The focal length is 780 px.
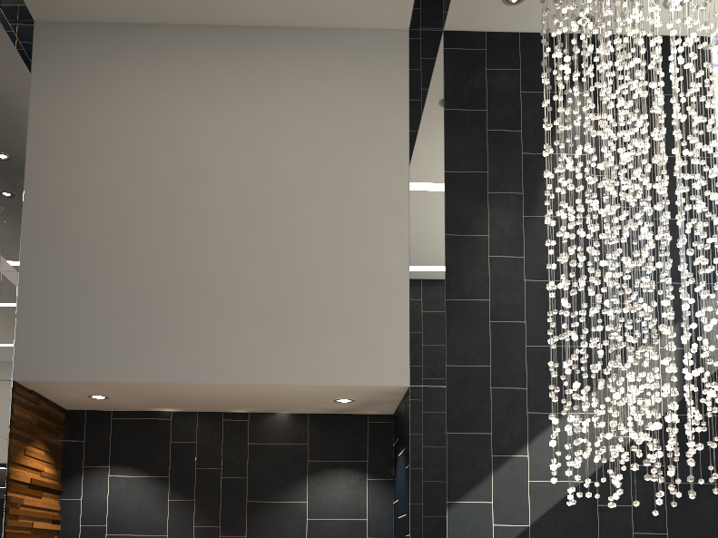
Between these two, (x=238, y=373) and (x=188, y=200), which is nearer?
(x=238, y=373)

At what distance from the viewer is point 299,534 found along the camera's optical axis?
7089 millimetres

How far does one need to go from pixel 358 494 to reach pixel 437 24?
13.8 feet

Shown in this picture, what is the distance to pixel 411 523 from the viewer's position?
595 cm

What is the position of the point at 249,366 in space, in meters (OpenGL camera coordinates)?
(-0.89, -0.78, -6.33)

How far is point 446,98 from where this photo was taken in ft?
23.8

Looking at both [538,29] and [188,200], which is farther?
[538,29]

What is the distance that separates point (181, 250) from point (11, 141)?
67.8 inches

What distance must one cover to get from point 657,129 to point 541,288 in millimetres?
1443

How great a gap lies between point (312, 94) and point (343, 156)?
61cm

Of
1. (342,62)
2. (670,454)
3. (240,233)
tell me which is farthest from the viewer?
(342,62)

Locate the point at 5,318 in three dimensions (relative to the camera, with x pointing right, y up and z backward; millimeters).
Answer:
(-2872, -392, -6354)

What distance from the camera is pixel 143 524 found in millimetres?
7037

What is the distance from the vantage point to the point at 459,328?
257 inches

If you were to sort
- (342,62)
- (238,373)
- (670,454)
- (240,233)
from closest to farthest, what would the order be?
1. (670,454)
2. (238,373)
3. (240,233)
4. (342,62)

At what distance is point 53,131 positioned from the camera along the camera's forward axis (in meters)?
6.94

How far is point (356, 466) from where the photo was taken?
7.35 meters

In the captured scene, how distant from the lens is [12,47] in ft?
23.6

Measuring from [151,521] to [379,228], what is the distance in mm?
3431

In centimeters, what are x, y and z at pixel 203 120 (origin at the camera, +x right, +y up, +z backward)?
(-132, 122, -705)

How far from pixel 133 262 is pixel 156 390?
42.0 inches

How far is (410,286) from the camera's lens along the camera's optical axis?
664 centimetres
